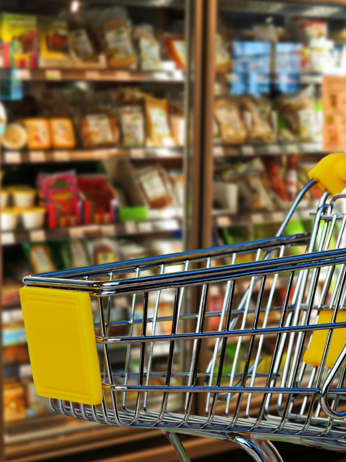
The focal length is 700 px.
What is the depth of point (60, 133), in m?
2.752
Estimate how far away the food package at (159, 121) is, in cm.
291.8
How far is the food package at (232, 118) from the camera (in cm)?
302.5
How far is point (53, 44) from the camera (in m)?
2.699
